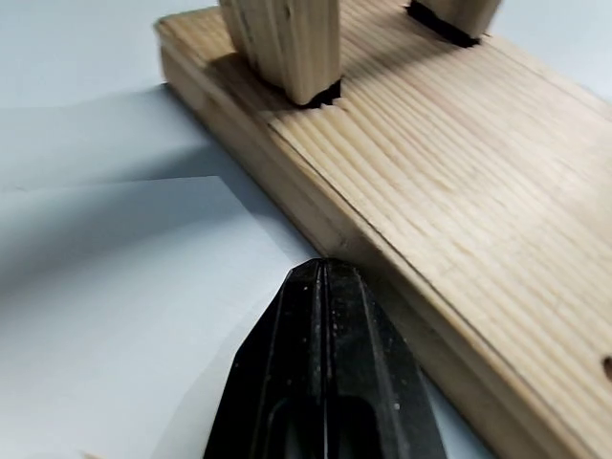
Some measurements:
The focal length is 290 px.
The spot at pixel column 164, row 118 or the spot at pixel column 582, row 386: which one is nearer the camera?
The spot at pixel column 582, row 386
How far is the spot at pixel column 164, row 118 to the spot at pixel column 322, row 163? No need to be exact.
8 centimetres
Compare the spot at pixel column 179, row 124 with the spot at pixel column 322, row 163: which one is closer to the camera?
The spot at pixel column 322, row 163
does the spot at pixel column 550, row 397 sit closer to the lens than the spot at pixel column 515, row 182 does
Yes
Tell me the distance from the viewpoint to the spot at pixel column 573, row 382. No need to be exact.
7 centimetres
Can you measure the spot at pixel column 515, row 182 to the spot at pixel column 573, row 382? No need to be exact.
6 centimetres
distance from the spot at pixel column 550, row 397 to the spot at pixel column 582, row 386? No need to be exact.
1 centimetre
